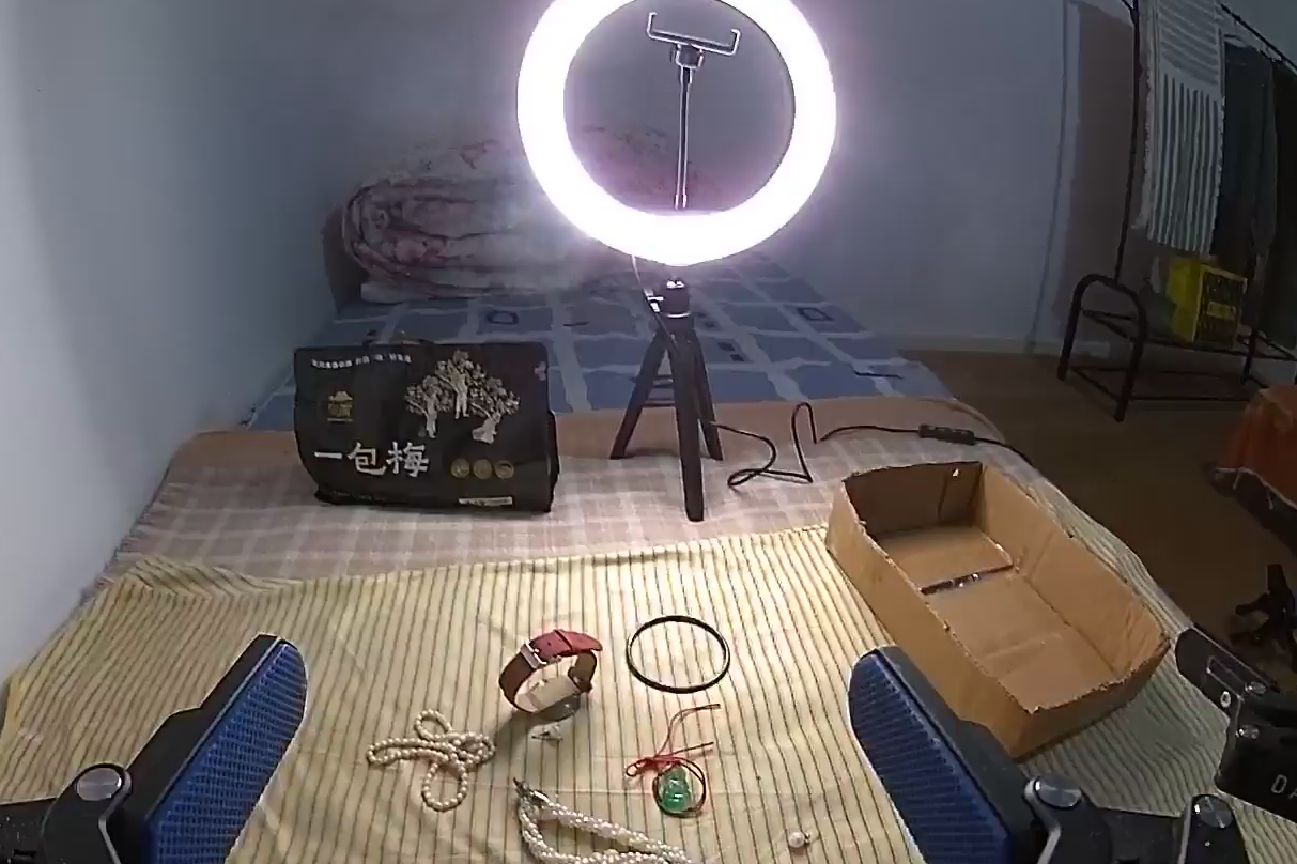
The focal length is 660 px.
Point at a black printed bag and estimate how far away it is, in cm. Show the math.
Pixel: (392, 423)
Opposite edges: (426, 342), (426, 507)
Size in the image = 507 - 342 = 165 px
Physical size ~ 14.4 cm
Depth = focal length * physical size / size in the image = 660 * 14.4 / 165 = 57.6 cm
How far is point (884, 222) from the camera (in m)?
1.73
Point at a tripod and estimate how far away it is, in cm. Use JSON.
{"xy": [672, 312], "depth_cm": 55.1}
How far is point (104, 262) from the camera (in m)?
0.50
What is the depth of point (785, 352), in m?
0.98
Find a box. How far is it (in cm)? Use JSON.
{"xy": [1016, 621], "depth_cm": 40.8}
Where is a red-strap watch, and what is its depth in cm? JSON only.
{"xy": [553, 693], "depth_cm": 38.9}
